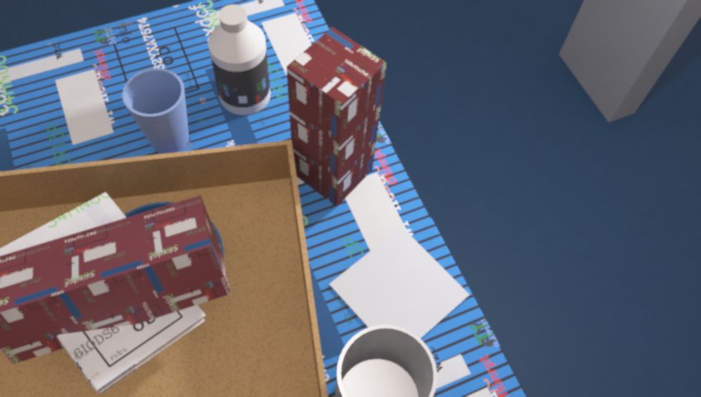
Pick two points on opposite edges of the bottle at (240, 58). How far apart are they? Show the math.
Real size ≈ 6.2 cm
Edges: (212, 62), (266, 56)
Size in the image = √((266 − 212)² + (62 − 56)²) = 54 px
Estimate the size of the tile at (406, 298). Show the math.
Real size ≈ 10.8 cm
Edges: (366, 254), (433, 327)
Size in the image = √((433 − 366)² + (327 − 254)²) = 99 px
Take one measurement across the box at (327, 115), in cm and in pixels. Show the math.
Real size ≈ 9.5 cm
Edges: (289, 111), (378, 122)
Size in the image = √((378 − 289)² + (122 − 111)²) = 90 px
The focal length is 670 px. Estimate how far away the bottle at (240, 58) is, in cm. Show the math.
Depth = focal length × real size / size in the image = 670 × 6.2 / 54 = 76.9 cm
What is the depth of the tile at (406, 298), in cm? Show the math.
Depth = focal length × real size / size in the image = 670 × 10.8 / 99 = 73.1 cm
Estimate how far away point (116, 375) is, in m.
0.621
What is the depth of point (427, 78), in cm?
207.3
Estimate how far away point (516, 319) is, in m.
1.704
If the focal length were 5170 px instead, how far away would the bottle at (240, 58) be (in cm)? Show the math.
Depth = focal length × real size / size in the image = 5170 × 6.2 / 54 = 593.6 cm
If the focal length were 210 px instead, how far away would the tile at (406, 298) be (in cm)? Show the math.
Depth = focal length × real size / size in the image = 210 × 10.8 / 99 = 22.9 cm
